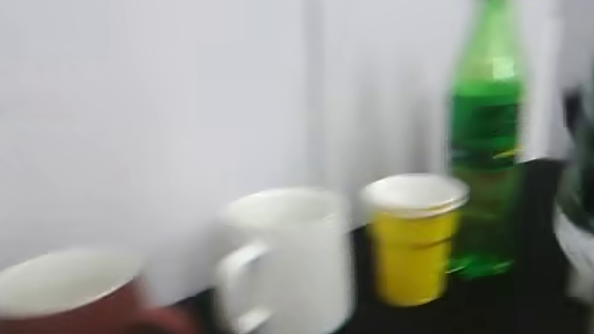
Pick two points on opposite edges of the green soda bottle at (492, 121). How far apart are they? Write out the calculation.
True span ≈ 5.6 cm
Edges: (451, 120), (518, 122)
Span in the image = √((518 − 451)² + (122 − 120)²) = 67 px
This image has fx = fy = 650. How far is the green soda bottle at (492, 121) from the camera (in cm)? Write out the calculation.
Distance from the camera = focal length × true span ÷ span in the image = 650 × 5.6 ÷ 67 = 54.3 cm
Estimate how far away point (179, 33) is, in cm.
51.0
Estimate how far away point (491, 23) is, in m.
0.527
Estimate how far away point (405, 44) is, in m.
0.760
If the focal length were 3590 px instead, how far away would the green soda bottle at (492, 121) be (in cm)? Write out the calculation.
Distance from the camera = focal length × true span ÷ span in the image = 3590 × 5.6 ÷ 67 = 300.1 cm
